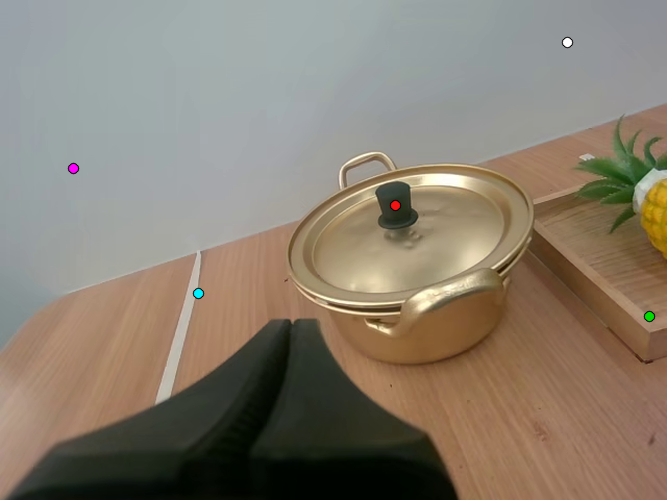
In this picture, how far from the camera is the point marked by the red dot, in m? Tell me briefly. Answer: Looks like 0.267 metres.
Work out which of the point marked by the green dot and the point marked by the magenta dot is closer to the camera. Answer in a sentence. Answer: I'd say the point marked by the green dot.
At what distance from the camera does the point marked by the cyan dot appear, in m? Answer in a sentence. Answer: Its depth is about 0.425 metres.
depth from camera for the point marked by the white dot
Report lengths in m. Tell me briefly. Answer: Close to 0.436 metres.
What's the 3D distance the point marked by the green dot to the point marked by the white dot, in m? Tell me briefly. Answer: Roughly 0.333 metres in a straight line.
